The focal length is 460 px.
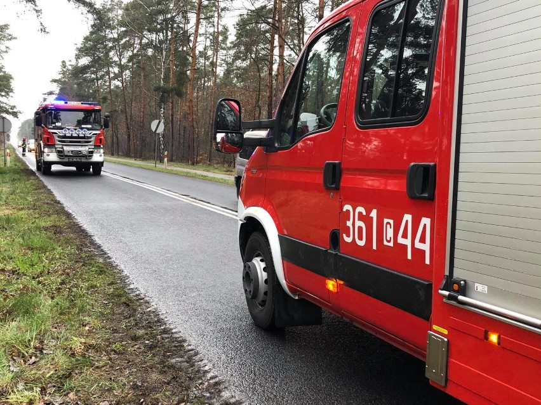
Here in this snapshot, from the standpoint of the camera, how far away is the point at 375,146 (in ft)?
8.13

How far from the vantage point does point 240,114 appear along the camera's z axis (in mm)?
3635

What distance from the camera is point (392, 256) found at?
235 cm

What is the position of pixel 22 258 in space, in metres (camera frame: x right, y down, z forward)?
(-3.13, 0.70, 5.86)

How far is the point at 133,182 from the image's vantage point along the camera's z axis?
17.1 meters

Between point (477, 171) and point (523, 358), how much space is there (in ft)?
2.35

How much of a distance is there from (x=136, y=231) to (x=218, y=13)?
3100 cm

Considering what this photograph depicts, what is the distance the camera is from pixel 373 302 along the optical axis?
253 centimetres

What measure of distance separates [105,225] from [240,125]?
5735 mm

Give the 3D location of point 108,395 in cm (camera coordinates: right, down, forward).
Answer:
(-99, 118, 284)

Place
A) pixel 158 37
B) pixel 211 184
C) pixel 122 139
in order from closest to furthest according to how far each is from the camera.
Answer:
pixel 211 184 < pixel 158 37 < pixel 122 139

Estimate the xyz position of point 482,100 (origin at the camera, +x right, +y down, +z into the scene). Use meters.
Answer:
(0.83, -0.40, 1.82)

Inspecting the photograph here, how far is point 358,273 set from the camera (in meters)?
2.62

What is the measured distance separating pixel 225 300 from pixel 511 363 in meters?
3.29

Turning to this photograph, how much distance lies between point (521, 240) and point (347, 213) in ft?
3.75

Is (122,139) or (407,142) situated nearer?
(407,142)

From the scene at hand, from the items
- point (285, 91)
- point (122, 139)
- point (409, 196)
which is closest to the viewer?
point (409, 196)

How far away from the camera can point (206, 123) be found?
168 feet

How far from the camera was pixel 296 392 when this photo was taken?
2.95 meters

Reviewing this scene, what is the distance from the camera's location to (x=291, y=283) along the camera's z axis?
3.42 metres

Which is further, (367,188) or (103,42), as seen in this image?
(103,42)

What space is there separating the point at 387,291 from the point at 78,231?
689 centimetres

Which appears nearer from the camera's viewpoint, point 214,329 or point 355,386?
point 355,386
